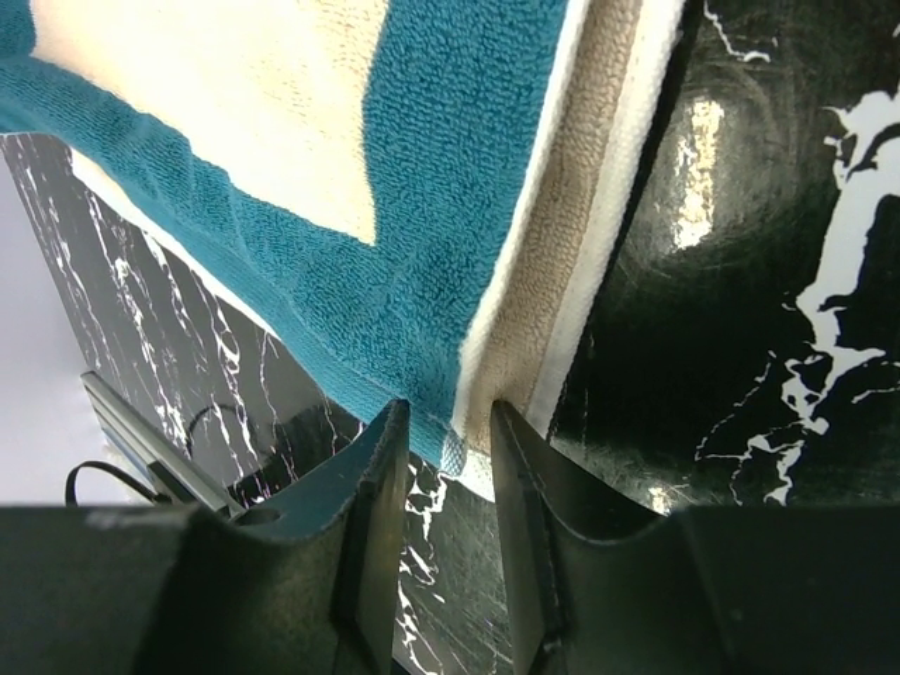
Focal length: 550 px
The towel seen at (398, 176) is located 0.06 metres from the end effector's fingertips.
